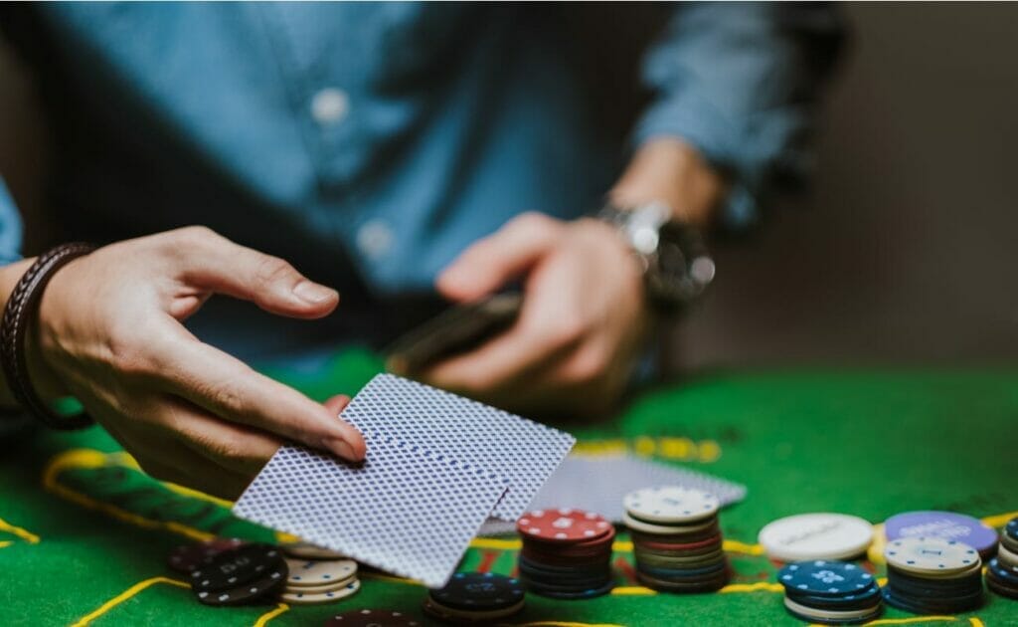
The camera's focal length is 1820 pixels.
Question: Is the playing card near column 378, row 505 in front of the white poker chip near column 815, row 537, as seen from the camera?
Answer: Yes.

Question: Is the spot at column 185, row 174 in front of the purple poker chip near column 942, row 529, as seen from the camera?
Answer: No.

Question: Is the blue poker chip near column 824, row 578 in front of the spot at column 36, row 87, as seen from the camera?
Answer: Yes.

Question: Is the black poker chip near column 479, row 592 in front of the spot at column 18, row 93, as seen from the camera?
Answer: Yes.

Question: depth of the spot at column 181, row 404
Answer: Approximately 720 mm.

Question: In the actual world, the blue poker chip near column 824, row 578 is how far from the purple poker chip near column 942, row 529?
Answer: Approximately 90 mm.

